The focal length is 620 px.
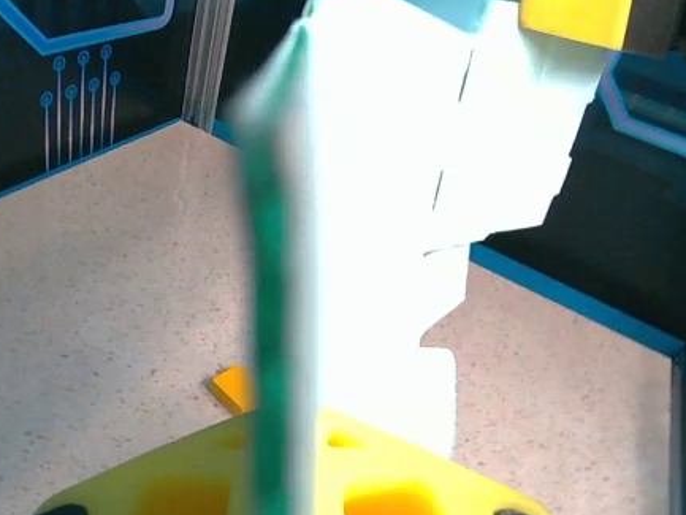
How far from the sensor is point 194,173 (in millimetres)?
784

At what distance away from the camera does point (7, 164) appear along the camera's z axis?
65.6 cm

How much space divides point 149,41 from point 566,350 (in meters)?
0.629

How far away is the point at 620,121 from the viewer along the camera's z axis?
0.705m

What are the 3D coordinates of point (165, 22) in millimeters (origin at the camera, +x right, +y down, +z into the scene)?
(-237, -314, 787)

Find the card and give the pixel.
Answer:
[278, 311]

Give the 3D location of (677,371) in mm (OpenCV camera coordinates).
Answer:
(368, 125, 730)

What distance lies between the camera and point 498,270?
80.6cm

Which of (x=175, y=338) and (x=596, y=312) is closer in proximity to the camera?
(x=175, y=338)

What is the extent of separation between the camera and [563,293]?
2.638 feet

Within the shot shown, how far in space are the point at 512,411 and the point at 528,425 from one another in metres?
0.018

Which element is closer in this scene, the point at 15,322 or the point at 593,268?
the point at 15,322

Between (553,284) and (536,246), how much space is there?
5.3 centimetres

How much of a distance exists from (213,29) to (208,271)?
0.402 meters

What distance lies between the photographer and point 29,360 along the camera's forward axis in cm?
48.8

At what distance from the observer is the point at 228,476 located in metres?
0.072

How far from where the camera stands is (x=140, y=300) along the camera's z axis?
22.81 inches

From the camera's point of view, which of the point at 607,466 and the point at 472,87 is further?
the point at 607,466
